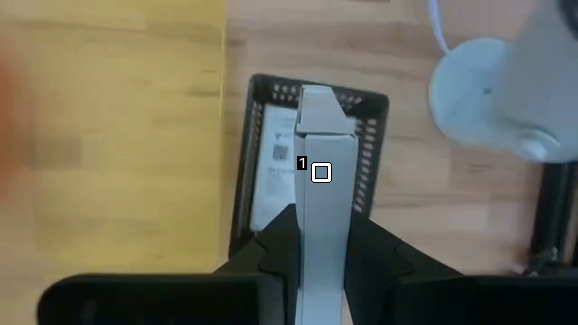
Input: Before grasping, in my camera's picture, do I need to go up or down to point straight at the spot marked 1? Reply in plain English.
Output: Up in the wrist-cam view.
